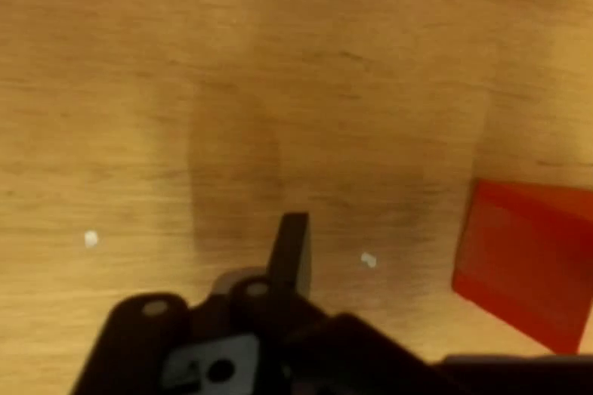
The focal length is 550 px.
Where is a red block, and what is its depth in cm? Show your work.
Position in the image: (535, 240)
Edges: (514, 326), (549, 186)
Size in pixels = √((549 - 514)² + (326 - 186)²) = 144 px
Actual size ≈ 4.5 cm
Depth = focal length · actual size / size in pixels = 550 · 4.5 / 144 = 17.2 cm
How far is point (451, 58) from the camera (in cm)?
16.3
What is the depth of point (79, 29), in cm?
14.5
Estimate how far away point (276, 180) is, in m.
0.17
